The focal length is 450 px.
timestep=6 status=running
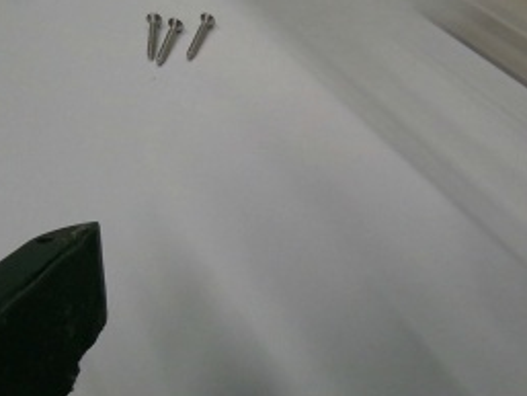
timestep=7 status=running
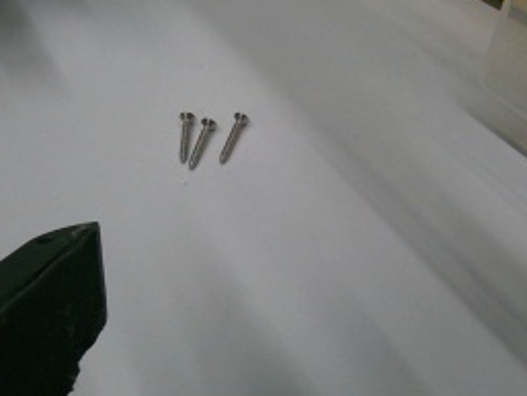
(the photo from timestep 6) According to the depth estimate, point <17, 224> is 15.0 cm from the camera.
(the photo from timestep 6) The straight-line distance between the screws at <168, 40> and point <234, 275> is 11.3 cm.
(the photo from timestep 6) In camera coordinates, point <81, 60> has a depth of 19.3 cm.
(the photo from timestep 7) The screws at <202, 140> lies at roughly 19.0 cm from the camera.
